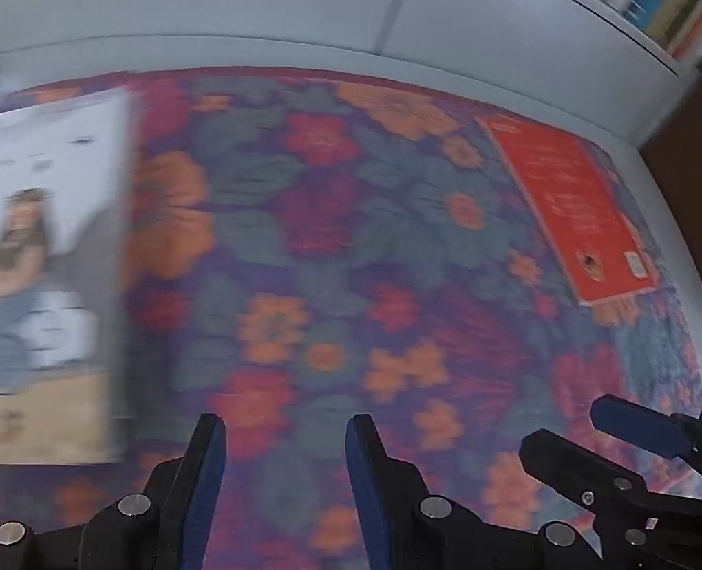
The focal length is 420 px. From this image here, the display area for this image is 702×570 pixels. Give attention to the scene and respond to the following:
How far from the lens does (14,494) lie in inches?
6.14

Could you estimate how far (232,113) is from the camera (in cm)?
33.9

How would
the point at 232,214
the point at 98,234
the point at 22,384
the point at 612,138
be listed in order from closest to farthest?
the point at 22,384 → the point at 98,234 → the point at 232,214 → the point at 612,138

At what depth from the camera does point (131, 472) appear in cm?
18.9

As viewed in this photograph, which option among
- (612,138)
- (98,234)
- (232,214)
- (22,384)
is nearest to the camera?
(22,384)

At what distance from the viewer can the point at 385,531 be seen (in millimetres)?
77

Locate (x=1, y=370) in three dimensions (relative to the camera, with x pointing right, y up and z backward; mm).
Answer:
(-172, -39, -157)

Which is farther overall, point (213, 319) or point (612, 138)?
point (612, 138)

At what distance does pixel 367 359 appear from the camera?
269mm

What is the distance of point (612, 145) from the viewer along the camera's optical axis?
23.04 inches

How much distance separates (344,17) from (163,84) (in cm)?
21.9

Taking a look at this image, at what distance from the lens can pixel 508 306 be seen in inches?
13.08

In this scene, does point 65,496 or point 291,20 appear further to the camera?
point 291,20

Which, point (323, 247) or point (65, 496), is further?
point (323, 247)

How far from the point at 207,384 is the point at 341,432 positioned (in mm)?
83

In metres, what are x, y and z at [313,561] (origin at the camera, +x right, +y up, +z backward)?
(-0.016, -0.150, -0.199)

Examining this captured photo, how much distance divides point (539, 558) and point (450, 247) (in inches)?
11.33

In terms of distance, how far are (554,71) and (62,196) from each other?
61.2cm

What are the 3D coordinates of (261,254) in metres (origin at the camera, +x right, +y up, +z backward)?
(-0.059, 0.020, -0.279)

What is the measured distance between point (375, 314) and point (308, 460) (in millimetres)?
106

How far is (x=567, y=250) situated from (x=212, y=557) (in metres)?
0.398

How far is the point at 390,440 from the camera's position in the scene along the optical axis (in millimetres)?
248

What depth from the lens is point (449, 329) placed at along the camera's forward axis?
0.301 m
